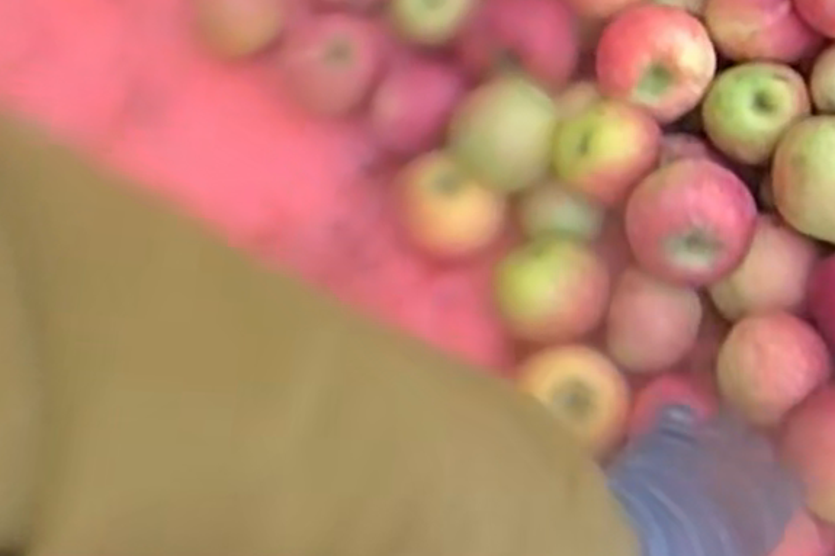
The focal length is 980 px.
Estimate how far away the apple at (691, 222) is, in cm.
58.5
